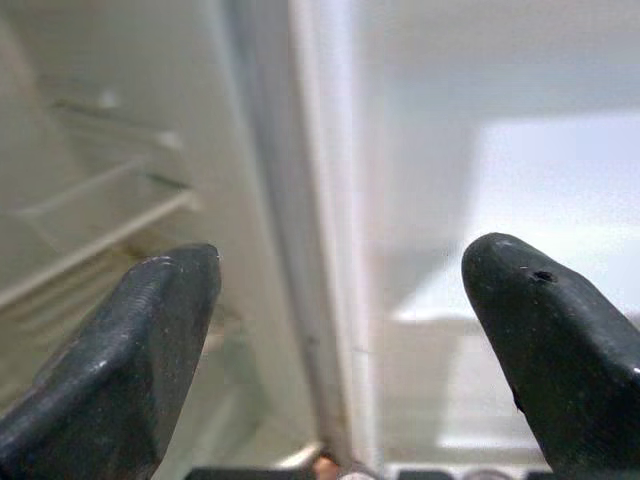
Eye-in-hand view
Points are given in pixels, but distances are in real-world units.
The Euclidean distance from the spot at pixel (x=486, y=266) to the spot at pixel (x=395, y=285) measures 20 cm.
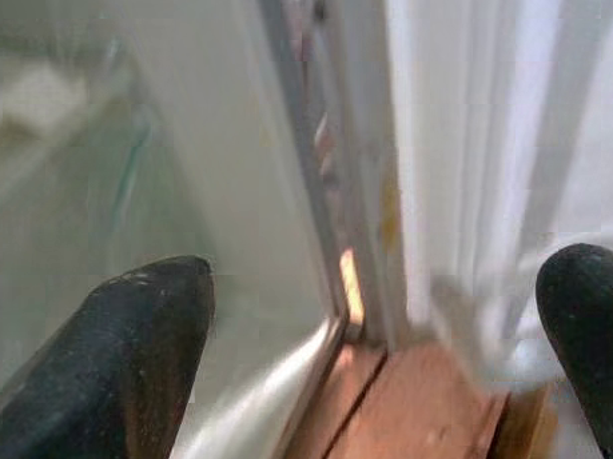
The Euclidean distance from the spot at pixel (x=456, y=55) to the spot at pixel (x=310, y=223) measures 17 cm.
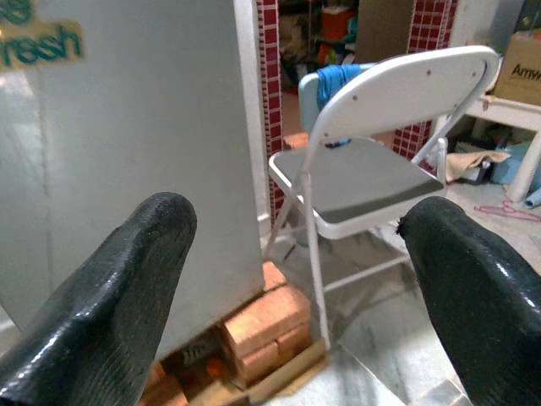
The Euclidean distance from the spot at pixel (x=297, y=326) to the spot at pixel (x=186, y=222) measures 83 cm.
